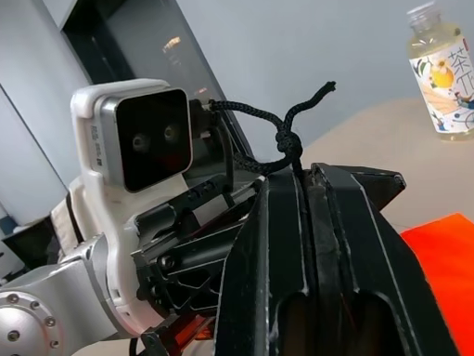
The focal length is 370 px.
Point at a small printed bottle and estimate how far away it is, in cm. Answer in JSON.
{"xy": [449, 84], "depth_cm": 43.0}
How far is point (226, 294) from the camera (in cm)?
6.0
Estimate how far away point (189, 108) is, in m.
0.183
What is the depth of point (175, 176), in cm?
18.3
